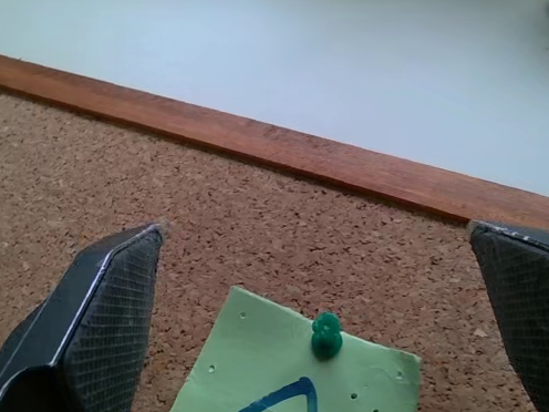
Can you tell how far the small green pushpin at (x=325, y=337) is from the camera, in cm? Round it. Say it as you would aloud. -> eleven centimetres
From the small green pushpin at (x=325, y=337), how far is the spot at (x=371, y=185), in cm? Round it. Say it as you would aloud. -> six centimetres
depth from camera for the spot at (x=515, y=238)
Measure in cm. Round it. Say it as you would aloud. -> eight centimetres
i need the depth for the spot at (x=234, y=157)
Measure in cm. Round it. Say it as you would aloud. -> sixteen centimetres
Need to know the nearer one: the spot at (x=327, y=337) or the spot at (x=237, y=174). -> the spot at (x=327, y=337)
